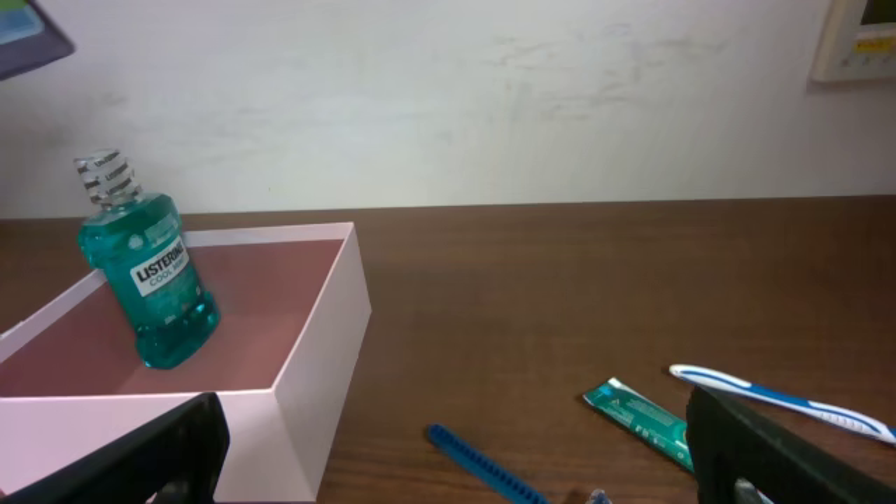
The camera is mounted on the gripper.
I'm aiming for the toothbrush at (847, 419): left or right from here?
right
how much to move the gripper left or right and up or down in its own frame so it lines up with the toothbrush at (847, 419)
right by 9.7 in; down by 5.4 in
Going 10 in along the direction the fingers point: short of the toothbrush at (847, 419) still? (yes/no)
no
